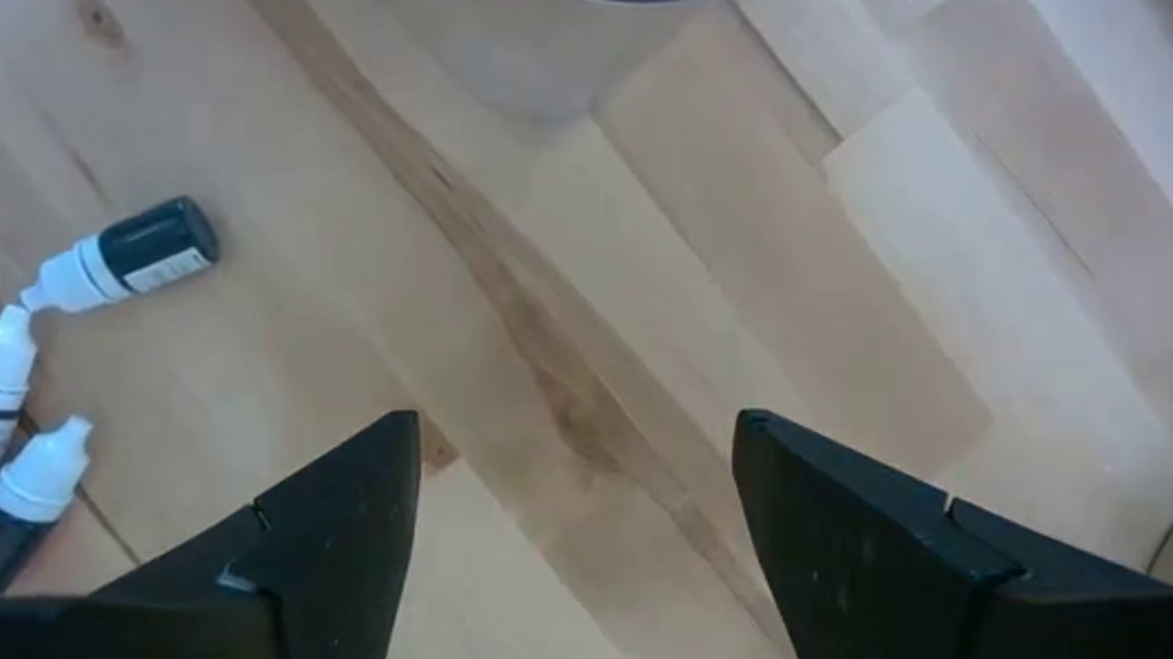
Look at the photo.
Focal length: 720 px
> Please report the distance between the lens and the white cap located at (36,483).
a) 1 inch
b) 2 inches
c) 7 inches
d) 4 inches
c
